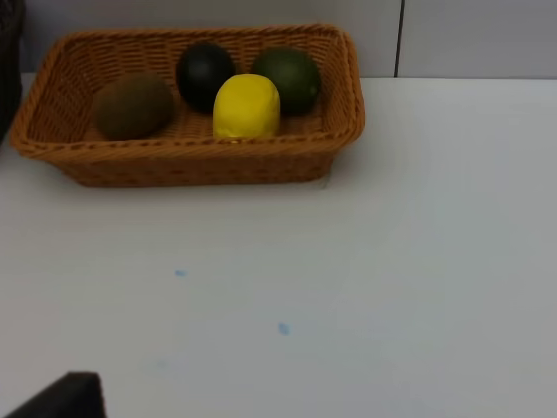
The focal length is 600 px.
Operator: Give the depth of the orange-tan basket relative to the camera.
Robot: Roughly 50.5 centimeters
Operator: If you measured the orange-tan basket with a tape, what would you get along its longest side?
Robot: Roughly 29.0 centimeters
